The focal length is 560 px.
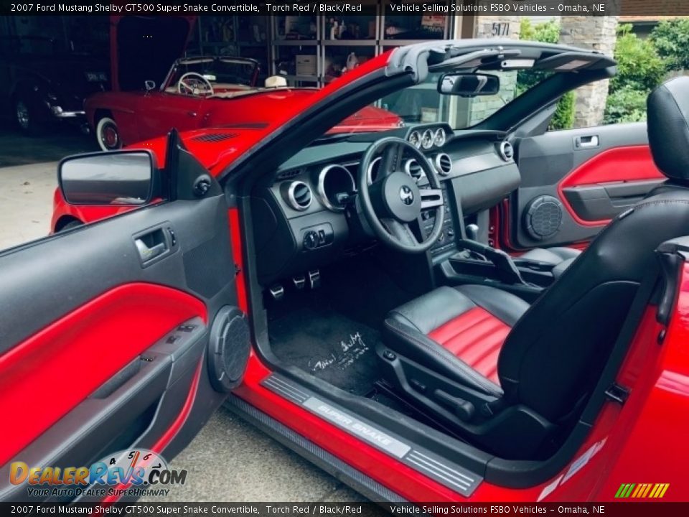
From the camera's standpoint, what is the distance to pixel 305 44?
885 cm

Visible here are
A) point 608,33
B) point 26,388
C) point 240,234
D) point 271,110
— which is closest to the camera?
point 26,388

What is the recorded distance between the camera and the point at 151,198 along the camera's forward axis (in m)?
1.84

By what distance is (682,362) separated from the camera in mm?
1071

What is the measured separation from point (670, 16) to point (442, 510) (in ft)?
50.6

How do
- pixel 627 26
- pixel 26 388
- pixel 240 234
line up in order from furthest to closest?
pixel 627 26
pixel 240 234
pixel 26 388

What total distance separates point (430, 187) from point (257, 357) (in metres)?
1.07

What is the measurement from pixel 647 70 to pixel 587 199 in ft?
26.9

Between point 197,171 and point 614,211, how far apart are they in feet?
8.75

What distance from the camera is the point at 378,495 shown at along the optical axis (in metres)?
1.78

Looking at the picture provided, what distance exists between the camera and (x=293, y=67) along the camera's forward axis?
30.2ft

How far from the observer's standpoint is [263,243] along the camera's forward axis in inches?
87.5

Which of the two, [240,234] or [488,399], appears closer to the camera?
[488,399]

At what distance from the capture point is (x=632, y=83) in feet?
32.6

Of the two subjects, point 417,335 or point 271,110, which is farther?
point 271,110

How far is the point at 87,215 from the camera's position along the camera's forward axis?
232cm

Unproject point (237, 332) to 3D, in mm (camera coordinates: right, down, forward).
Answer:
(-384, 263, 1997)

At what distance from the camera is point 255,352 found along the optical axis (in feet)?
7.31

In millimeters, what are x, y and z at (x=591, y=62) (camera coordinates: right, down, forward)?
(1015, -806, 2291)

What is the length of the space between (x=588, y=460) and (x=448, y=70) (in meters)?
1.12

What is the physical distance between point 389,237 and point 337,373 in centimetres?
68

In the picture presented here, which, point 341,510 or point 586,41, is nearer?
point 341,510

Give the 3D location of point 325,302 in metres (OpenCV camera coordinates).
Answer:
(-0.10, 0.23, 2.89)
